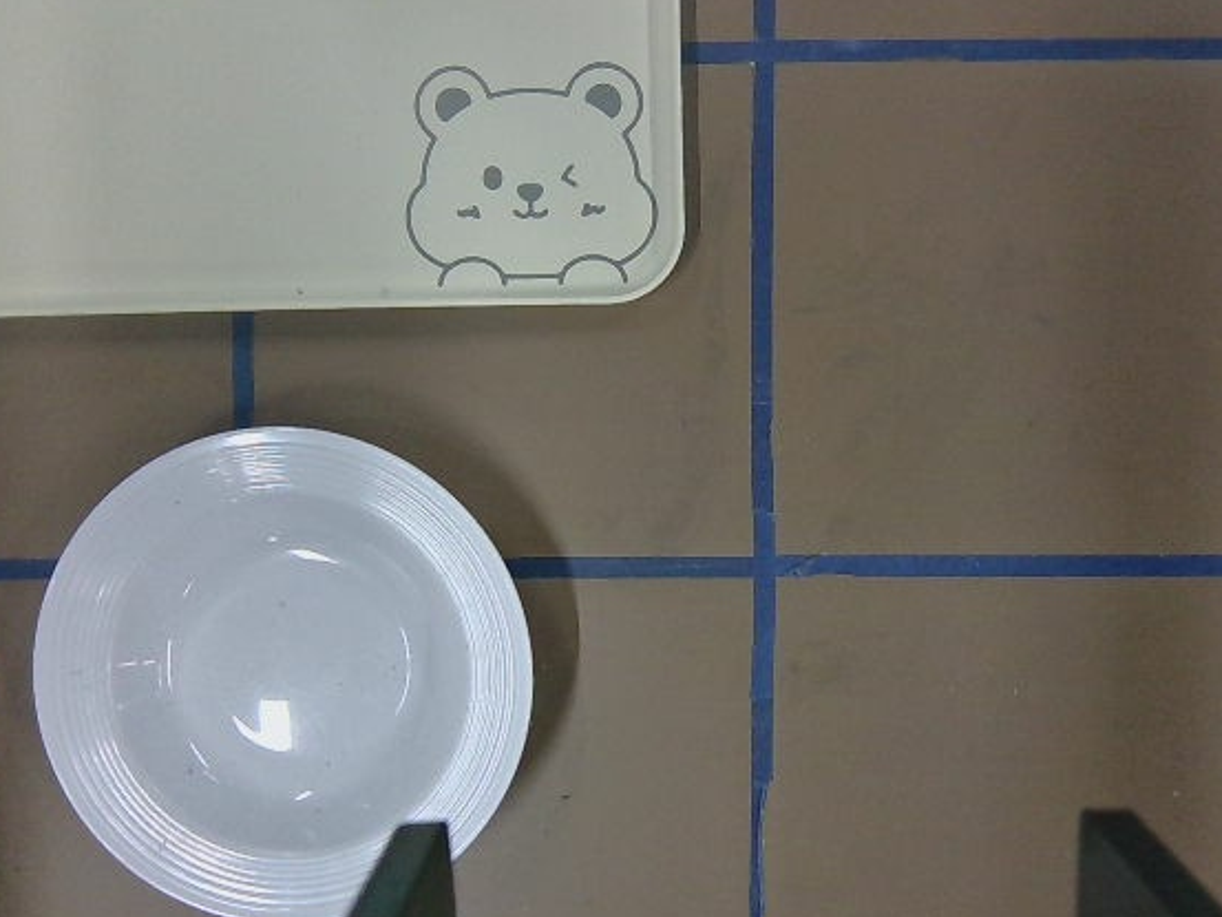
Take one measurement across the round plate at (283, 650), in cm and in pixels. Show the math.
Physical size ≈ 22.1 cm
Opposite edges: (65, 787), (497, 554)
Size in the image = sqrt((497 - 65)^2 + (787 - 554)^2) = 491 px
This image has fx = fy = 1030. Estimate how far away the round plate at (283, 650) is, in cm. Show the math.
Depth = focal length * physical size / size in the image = 1030 * 22.1 / 491 = 46.4 cm
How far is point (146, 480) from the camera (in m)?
0.452
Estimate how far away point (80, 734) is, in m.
0.460
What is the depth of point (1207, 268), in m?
0.471
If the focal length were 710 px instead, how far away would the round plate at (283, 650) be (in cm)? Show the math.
Depth = focal length * physical size / size in the image = 710 * 22.1 / 491 = 32.0 cm
